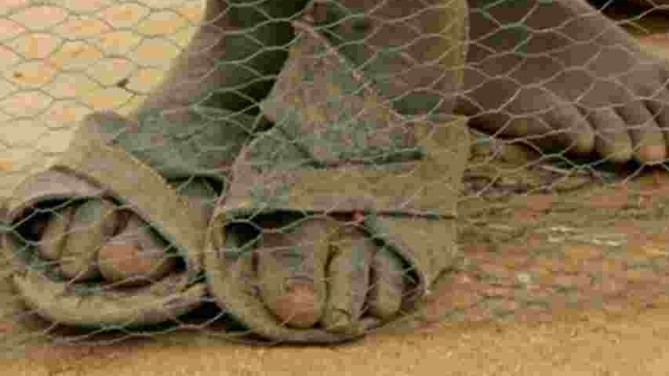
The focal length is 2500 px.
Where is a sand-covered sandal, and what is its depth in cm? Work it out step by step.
Position in the image: (339, 179)
Edge pixels: (219, 305), (434, 114)
Apparent size = √((434 − 219)² + (305 − 114)²) = 288 px
Real size ≈ 13.5 cm
Depth = focal length × real size ÷ apparent size = 2500 × 13.5 ÷ 288 = 117.2 cm
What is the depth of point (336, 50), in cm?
121.0
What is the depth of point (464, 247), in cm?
121.2
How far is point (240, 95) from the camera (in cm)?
124.2
